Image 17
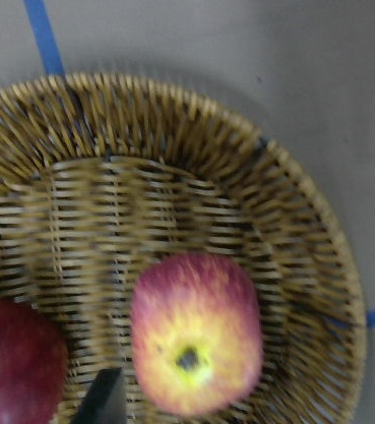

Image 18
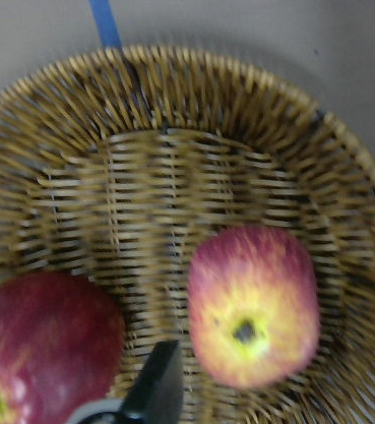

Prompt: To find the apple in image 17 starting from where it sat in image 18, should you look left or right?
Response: left

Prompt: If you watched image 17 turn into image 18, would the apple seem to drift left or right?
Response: right

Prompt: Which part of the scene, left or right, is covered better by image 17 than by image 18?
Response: right

